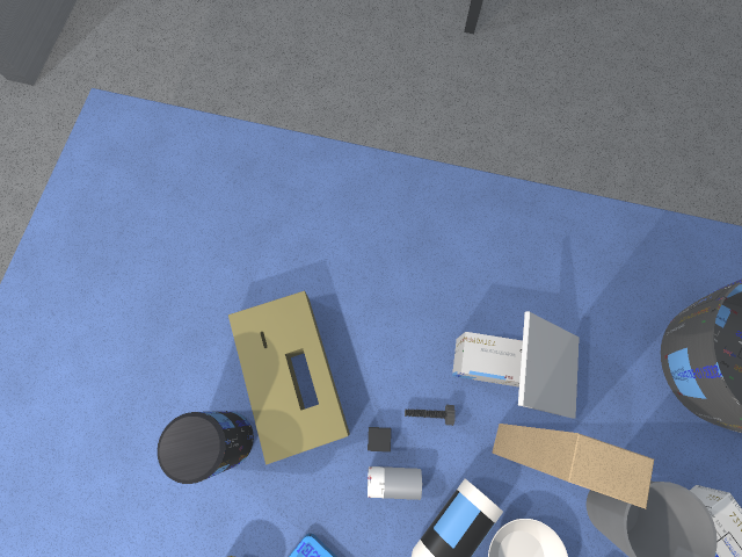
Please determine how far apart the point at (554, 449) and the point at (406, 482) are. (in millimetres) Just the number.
197
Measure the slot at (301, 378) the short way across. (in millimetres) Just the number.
22
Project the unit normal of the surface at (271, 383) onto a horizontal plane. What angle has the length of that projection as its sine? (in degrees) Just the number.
0
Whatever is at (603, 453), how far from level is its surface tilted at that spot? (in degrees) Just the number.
0
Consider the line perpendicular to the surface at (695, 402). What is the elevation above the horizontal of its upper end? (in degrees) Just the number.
9
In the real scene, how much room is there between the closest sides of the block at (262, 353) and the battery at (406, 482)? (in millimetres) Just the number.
42
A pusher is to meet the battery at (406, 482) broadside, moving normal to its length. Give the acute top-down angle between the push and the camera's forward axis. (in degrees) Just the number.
3
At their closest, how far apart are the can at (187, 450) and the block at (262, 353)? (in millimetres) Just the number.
14
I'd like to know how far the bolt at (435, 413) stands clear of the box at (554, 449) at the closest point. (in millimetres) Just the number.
54
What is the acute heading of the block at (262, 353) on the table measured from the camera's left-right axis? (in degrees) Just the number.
72
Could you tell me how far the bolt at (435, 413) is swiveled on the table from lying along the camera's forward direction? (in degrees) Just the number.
87
